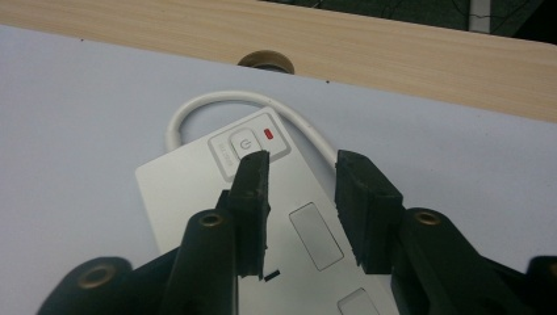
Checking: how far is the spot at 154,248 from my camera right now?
I'd estimate 16.0 centimetres.
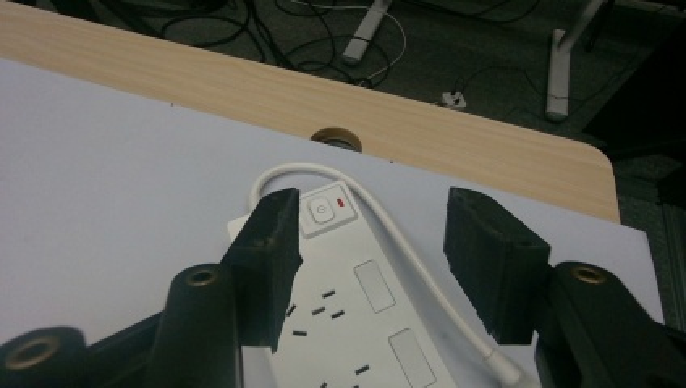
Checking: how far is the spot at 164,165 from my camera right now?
I'd estimate 27.7 centimetres.
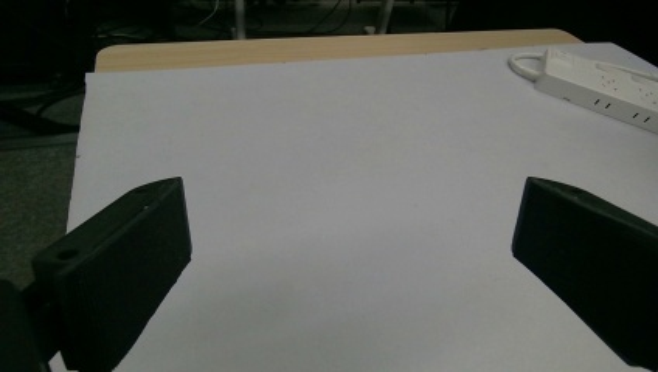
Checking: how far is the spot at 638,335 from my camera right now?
I'd estimate 6.3 centimetres.
